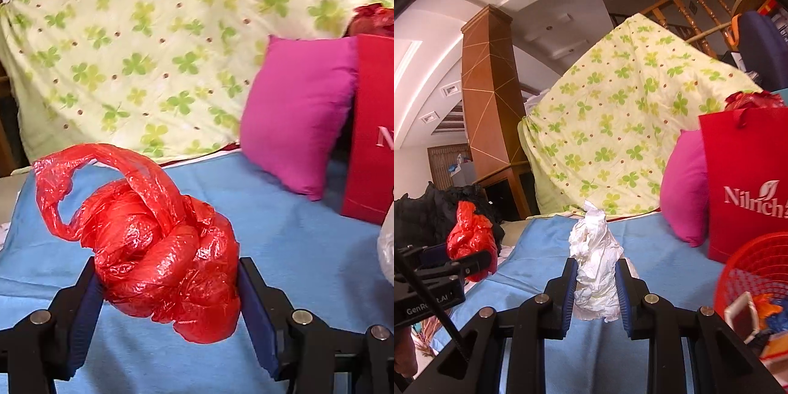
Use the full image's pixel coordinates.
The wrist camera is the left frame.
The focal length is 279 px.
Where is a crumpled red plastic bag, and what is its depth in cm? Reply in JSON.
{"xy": [163, 261], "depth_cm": 9.5}
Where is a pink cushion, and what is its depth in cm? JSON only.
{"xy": [297, 110], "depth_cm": 53.3}
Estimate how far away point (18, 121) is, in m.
1.113
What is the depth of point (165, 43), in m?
1.004
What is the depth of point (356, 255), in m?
0.378
